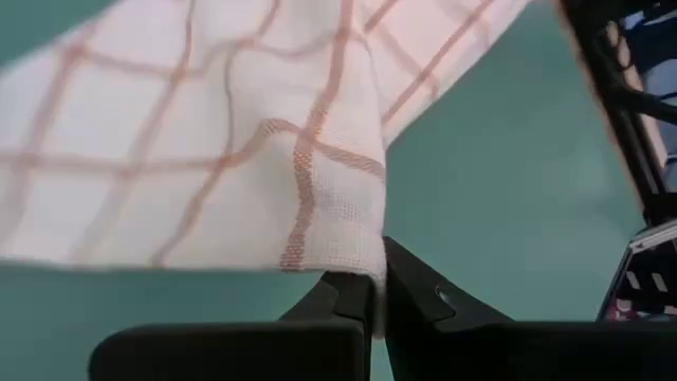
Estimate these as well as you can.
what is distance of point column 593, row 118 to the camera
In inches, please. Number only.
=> 22.9
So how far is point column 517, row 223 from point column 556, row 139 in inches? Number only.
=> 6.8
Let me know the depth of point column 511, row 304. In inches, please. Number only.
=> 15.8
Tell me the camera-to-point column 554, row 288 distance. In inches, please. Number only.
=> 18.0
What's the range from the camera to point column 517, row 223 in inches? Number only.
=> 16.9
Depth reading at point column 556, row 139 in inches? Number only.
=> 19.9
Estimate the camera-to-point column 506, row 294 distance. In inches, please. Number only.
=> 15.7
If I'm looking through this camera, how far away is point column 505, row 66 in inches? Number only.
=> 17.8
